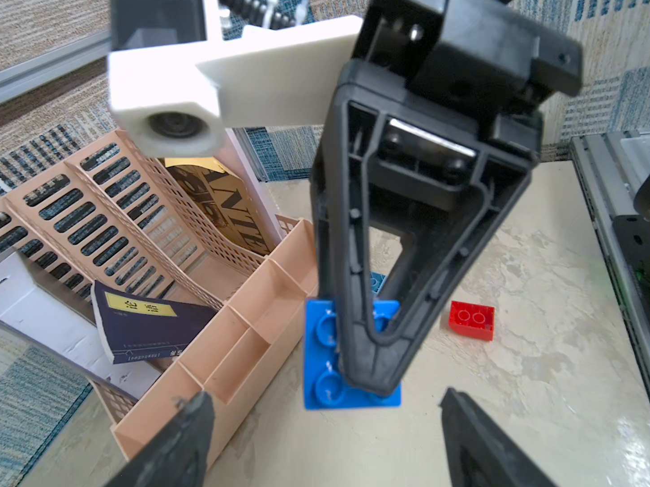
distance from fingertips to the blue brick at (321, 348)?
Estimated at 1.7 cm.

